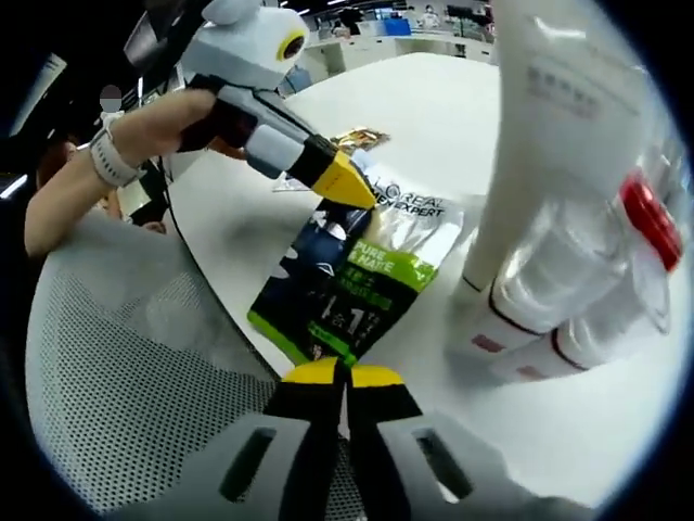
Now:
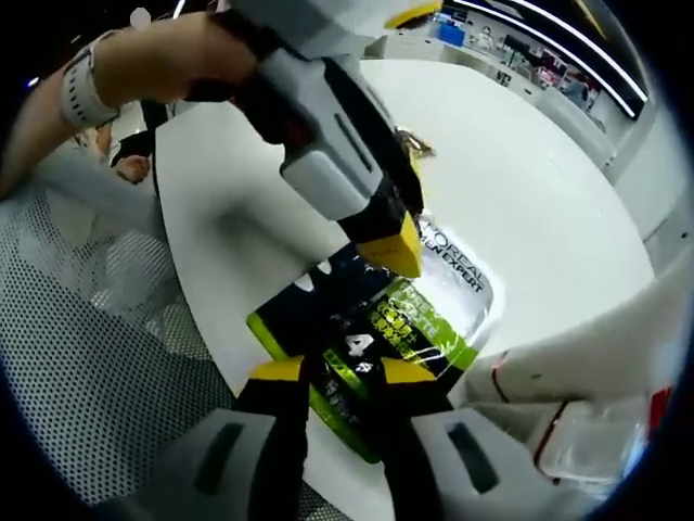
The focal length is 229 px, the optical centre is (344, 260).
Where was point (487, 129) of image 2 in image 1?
[438, 101]
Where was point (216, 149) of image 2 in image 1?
[219, 191]
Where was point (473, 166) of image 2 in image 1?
[426, 135]
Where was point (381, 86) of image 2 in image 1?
[338, 100]
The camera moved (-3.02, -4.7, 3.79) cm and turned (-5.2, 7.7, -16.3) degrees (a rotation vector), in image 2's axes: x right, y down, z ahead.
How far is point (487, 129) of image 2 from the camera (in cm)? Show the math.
Same point in image 1: (438, 101)
Lens distortion: too large to triangulate
Estimated depth: about 27.7 cm
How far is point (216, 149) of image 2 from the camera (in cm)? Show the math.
Same point in image 1: (219, 191)
Lens distortion: too large to triangulate
Estimated depth: about 21.3 cm
